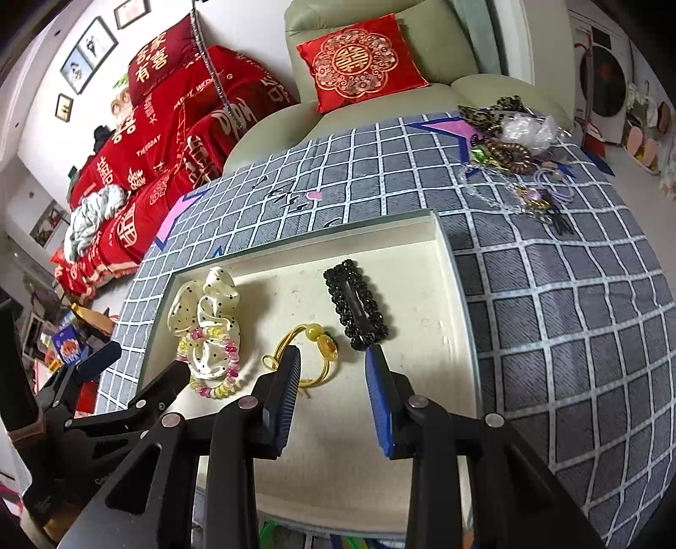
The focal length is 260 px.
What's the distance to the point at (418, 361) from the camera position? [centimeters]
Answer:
approximately 16.0 cm
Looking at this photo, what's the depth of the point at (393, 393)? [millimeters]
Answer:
approximately 84 mm
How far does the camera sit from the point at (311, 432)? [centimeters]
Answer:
approximately 15.8 cm
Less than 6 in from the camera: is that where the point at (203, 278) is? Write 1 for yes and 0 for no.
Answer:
0
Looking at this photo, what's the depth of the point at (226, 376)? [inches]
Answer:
approximately 7.8 in
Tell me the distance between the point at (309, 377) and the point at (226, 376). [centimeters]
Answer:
approximately 7.6 cm
